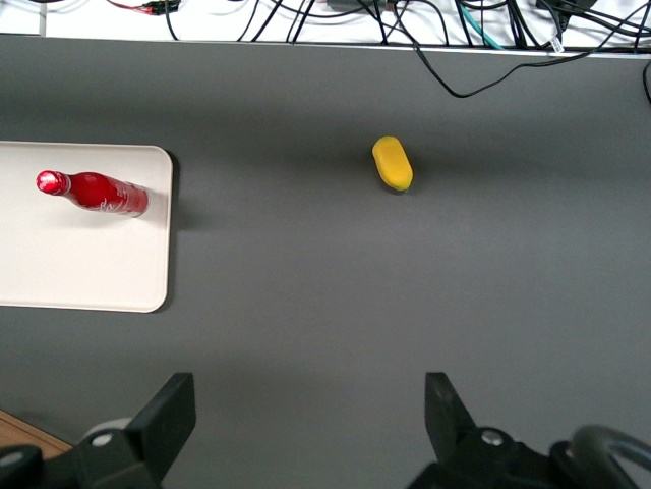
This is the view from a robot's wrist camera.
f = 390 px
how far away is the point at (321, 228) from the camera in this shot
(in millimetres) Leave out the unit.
625
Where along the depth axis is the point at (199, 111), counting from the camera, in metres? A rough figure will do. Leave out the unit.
0.63
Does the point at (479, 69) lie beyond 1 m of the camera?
no
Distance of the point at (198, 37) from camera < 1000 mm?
yes
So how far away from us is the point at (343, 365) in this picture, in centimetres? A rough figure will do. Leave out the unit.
62
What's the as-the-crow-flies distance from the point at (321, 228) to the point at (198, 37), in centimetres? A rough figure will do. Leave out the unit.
38
